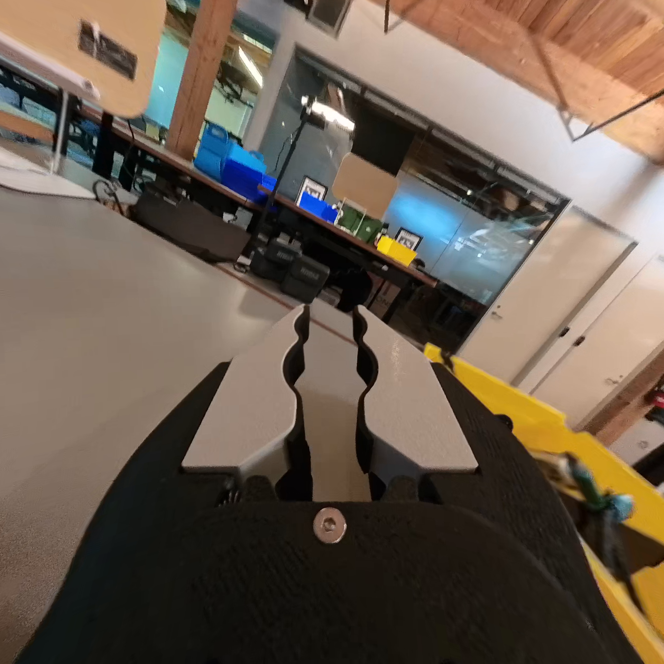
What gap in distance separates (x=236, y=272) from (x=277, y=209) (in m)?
1.354

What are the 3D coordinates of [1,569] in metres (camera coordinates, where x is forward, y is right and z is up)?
(0.106, -0.126, -0.090)

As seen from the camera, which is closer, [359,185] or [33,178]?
[33,178]

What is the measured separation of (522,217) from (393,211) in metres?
1.596

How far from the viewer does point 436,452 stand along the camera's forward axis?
0.067 metres

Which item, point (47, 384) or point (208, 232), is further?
point (208, 232)

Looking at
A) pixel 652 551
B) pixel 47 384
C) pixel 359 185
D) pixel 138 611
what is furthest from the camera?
pixel 359 185

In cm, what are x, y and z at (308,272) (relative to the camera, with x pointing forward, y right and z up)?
(55.1, -4.7, 11.7)

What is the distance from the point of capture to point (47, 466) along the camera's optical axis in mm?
140

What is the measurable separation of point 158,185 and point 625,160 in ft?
15.529

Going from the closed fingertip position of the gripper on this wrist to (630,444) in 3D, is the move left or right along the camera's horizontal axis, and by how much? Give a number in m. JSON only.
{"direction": "right", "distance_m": 3.449}

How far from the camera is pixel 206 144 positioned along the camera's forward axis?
1929 millimetres

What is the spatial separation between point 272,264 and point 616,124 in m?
4.476

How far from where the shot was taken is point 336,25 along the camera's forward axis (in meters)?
3.107

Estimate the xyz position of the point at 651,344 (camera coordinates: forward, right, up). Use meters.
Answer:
(3.669, 4.207, -0.166)

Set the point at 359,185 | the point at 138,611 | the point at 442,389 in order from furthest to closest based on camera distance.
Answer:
the point at 359,185 > the point at 442,389 > the point at 138,611

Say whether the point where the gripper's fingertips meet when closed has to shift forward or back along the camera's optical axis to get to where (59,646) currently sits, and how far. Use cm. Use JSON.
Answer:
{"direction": "back", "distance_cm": 11.3}

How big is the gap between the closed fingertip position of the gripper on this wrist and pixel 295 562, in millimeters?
119

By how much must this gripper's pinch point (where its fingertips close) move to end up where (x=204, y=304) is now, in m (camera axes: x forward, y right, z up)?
(0.218, -0.169, 0.024)

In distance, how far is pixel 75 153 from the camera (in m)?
3.631

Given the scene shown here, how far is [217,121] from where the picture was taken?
12.531 ft

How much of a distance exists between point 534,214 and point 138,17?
4245 millimetres

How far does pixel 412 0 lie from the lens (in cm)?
291.1

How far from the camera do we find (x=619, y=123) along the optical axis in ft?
9.734

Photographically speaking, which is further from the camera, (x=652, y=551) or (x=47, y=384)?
(x=652, y=551)

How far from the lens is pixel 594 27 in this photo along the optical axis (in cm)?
252.7

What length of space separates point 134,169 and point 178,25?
327.4 cm
